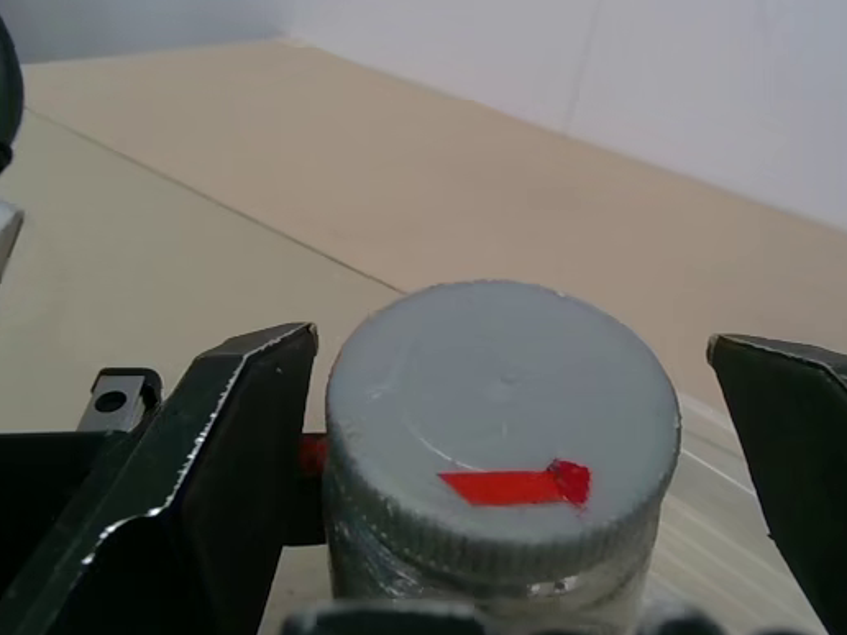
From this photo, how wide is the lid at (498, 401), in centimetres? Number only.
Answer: 4.3
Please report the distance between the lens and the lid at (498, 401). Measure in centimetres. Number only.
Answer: 7.4
